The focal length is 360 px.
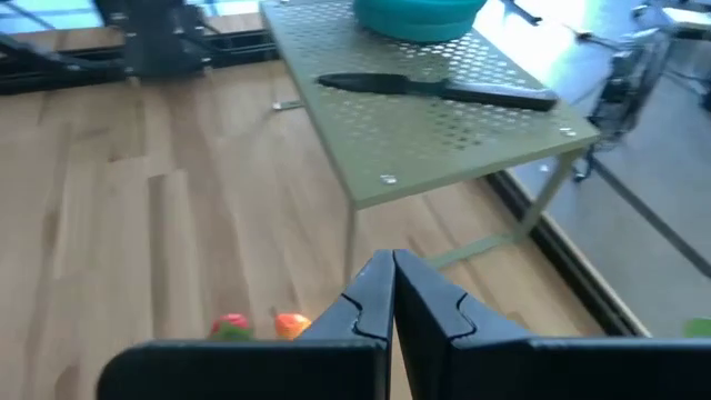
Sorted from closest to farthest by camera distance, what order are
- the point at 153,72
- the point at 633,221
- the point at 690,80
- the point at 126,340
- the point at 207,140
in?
1. the point at 126,340
2. the point at 207,140
3. the point at 153,72
4. the point at 633,221
5. the point at 690,80

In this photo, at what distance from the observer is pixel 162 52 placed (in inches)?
21.23

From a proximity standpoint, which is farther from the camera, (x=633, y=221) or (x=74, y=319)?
(x=633, y=221)

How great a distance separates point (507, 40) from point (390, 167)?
2713 mm

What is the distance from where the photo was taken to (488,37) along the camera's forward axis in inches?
15.73

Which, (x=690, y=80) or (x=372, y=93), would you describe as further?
(x=690, y=80)

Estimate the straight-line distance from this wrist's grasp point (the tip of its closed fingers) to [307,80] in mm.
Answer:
260

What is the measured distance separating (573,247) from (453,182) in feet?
0.723

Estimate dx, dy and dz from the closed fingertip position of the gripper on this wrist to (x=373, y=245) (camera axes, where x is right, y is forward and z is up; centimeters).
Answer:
(0.2, 28.9, -3.2)

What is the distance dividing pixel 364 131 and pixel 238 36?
0.481 m

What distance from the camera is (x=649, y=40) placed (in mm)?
1469

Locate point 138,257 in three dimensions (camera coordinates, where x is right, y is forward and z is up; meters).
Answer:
(-0.231, 0.366, -0.059)

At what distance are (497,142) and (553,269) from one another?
0.190 m

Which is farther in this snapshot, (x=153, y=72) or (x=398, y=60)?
(x=153, y=72)

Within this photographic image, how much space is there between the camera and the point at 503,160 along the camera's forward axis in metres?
0.283

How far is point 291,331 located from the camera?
0.307 metres

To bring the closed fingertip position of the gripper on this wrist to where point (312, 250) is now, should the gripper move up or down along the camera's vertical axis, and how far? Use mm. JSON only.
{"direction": "down", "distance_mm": 37}

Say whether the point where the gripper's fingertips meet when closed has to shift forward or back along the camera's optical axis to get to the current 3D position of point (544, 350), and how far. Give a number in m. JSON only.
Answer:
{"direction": "back", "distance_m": 0.075}

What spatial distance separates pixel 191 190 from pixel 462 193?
334mm

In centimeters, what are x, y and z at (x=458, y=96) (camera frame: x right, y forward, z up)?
(8.6, 32.3, 9.3)

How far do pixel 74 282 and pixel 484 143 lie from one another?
0.401 metres

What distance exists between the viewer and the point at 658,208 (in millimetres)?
1647

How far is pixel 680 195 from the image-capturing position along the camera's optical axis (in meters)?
1.718

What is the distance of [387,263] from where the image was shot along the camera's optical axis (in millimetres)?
91

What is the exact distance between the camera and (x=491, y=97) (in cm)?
32.2

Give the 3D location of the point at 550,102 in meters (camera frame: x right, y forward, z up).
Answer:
(0.168, 0.320, 0.087)

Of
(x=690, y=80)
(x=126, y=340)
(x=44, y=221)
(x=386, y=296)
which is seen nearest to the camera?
(x=386, y=296)
